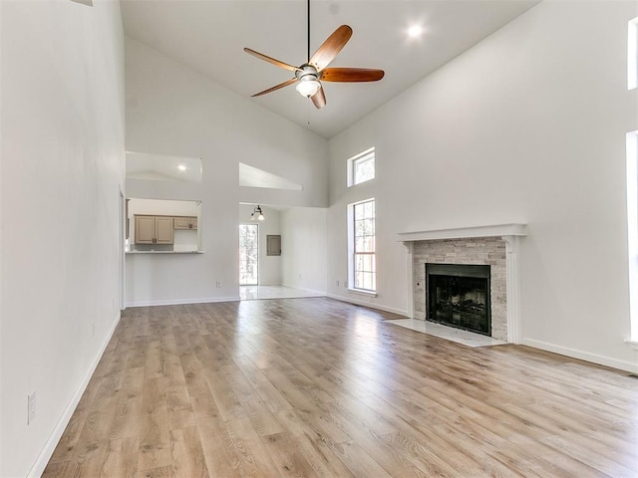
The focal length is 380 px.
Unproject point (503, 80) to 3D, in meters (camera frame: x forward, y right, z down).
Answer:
(4.35, 2.11, -1.81)

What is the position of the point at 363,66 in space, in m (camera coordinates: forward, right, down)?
(5.63, 0.65, -2.55)

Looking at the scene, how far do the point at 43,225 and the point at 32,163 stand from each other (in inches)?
12.4

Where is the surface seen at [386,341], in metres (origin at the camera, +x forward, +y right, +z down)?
(4.34, 0.77, 1.16)

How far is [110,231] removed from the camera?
4625 millimetres

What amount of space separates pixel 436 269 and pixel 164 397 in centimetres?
395

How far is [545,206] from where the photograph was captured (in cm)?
388

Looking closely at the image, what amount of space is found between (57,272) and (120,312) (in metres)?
4.57

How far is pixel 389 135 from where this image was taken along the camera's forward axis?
6.46 m

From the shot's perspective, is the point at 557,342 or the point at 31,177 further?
the point at 557,342

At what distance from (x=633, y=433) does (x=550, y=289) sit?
6.24 ft

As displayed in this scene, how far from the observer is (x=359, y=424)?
88.6 inches

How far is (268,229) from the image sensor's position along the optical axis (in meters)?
12.2

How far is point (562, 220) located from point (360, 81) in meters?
2.44

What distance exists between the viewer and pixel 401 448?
1973 mm

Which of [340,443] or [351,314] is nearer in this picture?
[340,443]

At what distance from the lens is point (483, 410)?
2420mm

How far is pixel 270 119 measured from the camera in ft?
27.1

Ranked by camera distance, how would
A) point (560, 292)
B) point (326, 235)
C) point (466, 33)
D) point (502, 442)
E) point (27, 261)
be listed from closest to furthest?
1. point (27, 261)
2. point (502, 442)
3. point (560, 292)
4. point (466, 33)
5. point (326, 235)

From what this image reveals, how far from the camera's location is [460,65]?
16.3ft

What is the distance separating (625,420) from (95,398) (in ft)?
11.2

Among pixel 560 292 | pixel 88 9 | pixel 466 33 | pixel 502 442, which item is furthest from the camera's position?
pixel 466 33

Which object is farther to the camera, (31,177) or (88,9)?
(88,9)
